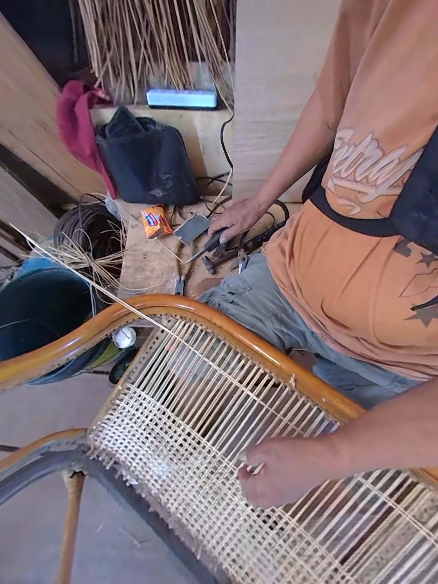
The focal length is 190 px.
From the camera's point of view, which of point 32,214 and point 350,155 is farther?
point 32,214

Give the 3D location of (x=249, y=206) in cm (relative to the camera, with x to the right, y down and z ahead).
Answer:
(6.5, -18.1, 40.6)

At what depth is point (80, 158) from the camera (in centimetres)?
53.8

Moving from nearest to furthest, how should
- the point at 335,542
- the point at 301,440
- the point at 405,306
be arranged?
the point at 405,306 → the point at 301,440 → the point at 335,542

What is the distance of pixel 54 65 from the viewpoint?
55.6 cm

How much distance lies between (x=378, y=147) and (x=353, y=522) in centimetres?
51.7

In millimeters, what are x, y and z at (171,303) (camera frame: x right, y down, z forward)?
(-95, 22, 384)

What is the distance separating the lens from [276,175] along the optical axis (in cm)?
37.4

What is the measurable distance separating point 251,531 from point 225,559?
80 millimetres

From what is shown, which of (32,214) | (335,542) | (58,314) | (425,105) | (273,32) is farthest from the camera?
(32,214)

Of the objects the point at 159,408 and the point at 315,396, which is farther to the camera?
the point at 159,408

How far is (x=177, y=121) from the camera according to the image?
48.2cm

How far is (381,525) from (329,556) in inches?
3.99

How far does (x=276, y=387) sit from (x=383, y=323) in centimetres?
19.8

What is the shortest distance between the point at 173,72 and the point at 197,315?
0.592 m

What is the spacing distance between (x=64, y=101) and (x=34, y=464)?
780mm

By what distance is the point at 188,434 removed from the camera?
0.379 meters

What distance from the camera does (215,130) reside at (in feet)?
1.641

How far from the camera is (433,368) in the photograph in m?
0.316

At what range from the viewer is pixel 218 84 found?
47.5 cm

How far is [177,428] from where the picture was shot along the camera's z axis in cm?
38.3

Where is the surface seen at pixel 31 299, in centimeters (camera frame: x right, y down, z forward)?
(-55.6, 2.2, 57.2)

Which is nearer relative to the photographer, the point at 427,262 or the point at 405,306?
the point at 427,262
